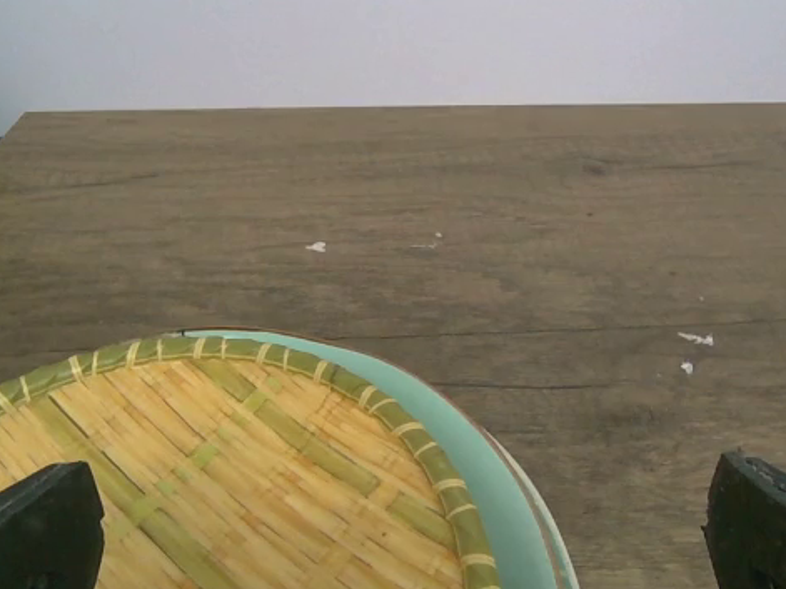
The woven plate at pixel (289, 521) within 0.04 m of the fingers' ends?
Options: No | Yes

No

